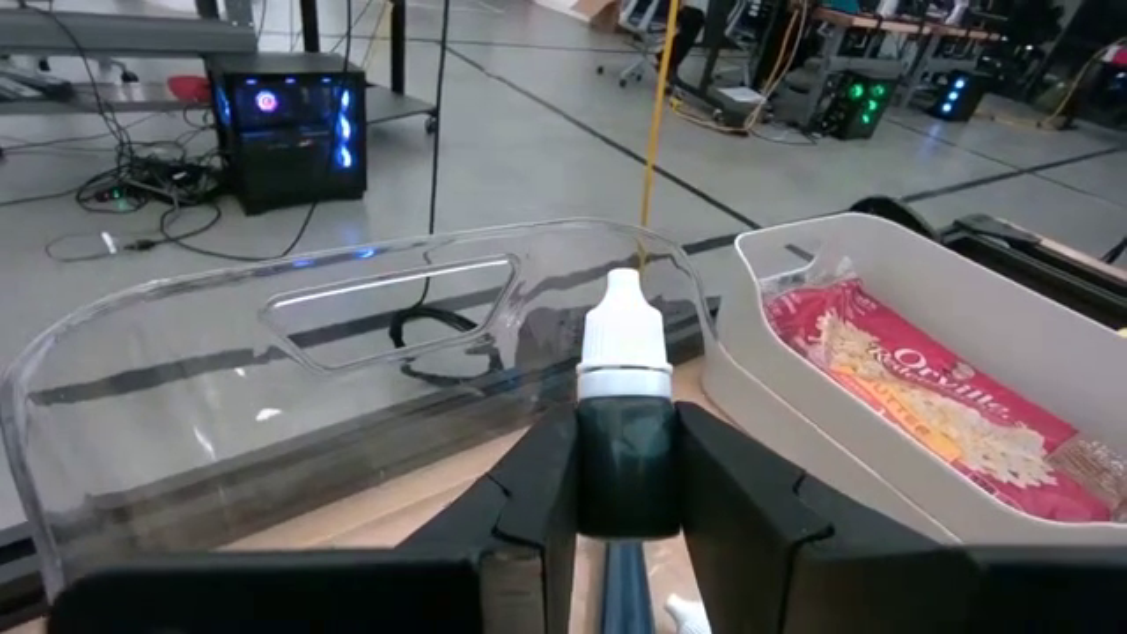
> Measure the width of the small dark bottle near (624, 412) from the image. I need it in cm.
approximately 1.6 centimetres
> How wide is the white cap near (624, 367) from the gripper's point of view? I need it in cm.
approximately 1.4 centimetres
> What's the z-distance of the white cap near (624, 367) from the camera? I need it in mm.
approximately 99 millimetres
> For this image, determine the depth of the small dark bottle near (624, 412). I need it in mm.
approximately 95 millimetres
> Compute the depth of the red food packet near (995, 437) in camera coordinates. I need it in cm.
approximately 24.1 centimetres
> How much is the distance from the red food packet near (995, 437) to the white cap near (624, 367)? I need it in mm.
approximately 228 millimetres
